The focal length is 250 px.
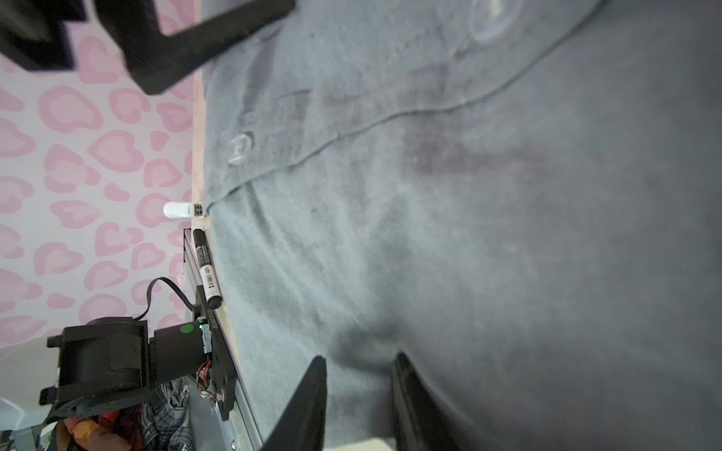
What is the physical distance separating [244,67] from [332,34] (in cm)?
5.6

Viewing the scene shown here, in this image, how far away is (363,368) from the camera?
9.4 centimetres

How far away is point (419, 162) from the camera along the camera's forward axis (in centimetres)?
6.7

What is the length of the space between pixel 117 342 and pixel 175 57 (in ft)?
1.047

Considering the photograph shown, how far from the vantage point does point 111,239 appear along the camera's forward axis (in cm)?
51.0

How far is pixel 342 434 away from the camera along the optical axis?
0.096 metres

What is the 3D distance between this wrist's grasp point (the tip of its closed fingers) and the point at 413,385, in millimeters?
27

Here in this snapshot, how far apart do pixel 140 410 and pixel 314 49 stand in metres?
0.780

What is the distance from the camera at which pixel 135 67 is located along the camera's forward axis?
10.1cm

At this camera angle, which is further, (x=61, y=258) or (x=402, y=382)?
(x=61, y=258)

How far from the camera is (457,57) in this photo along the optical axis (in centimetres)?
6.0

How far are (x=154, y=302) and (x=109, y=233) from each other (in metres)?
0.176

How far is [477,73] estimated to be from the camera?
58mm

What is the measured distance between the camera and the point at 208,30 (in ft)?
0.348

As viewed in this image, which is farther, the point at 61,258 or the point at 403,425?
the point at 61,258

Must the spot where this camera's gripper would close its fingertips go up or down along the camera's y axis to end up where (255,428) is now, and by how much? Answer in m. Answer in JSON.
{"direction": "down", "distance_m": 0.130}

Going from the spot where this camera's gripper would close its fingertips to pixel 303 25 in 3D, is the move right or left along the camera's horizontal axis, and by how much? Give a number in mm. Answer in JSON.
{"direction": "left", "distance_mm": 22}

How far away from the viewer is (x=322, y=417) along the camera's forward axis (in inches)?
3.38

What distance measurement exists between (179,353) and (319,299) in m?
0.322

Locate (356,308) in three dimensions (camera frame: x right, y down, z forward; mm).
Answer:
(-1, 28, 92)

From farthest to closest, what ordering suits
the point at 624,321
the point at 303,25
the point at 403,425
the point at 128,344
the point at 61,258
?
the point at 61,258 > the point at 128,344 > the point at 303,25 > the point at 403,425 > the point at 624,321

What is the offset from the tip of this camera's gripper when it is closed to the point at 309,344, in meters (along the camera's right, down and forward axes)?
(-0.021, -0.002, 0.017)

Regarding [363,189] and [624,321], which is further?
[363,189]

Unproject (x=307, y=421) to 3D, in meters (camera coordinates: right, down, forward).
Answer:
(-0.013, 0.047, 0.065)

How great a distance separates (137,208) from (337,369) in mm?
621

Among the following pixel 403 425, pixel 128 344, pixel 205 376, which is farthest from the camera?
pixel 205 376

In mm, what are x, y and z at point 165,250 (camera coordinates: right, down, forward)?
(-438, 49, 574)
